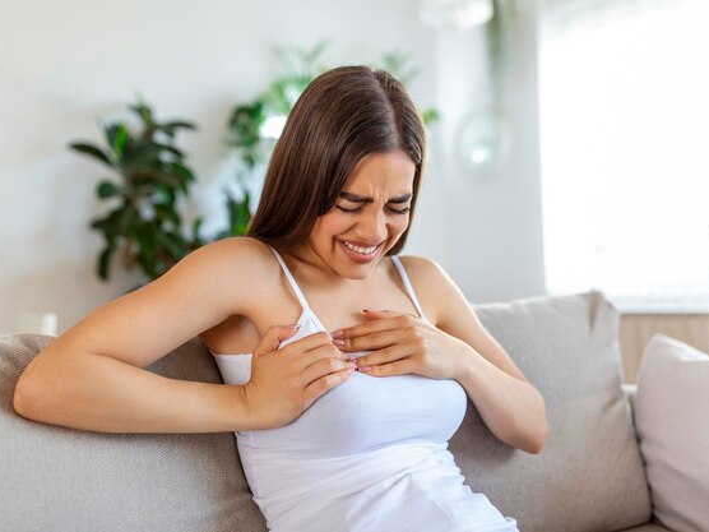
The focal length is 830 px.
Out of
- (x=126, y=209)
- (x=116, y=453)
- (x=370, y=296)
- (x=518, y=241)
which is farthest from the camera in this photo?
(x=518, y=241)

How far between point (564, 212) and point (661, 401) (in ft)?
9.76

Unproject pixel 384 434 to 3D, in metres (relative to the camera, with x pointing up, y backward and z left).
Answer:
(-0.26, -1.28, -0.05)

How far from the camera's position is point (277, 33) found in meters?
4.64

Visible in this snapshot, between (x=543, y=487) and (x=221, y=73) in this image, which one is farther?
(x=221, y=73)

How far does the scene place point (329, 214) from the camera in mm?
1357

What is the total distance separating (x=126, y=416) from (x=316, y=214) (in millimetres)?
438

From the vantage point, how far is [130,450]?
1.22m

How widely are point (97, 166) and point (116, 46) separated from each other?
1.98ft

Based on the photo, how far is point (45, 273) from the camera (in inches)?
152

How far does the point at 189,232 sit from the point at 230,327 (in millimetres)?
2993

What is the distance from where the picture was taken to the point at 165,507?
1239 millimetres

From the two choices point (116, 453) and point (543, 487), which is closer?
point (116, 453)

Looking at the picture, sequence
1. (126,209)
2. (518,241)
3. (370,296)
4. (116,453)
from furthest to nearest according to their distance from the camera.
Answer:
1. (518,241)
2. (126,209)
3. (370,296)
4. (116,453)

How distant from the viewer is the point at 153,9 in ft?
13.7

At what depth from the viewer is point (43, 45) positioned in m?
3.84

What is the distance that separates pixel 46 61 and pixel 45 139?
1.18 ft

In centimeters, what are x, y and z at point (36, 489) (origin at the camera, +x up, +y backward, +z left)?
(-30, -113, 43)

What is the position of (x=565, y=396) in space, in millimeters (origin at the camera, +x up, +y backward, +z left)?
(-271, -1726, -439)

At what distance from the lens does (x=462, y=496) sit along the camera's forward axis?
131 cm

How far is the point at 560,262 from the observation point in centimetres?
461

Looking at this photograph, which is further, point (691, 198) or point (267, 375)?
point (691, 198)

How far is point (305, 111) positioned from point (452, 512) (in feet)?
2.20
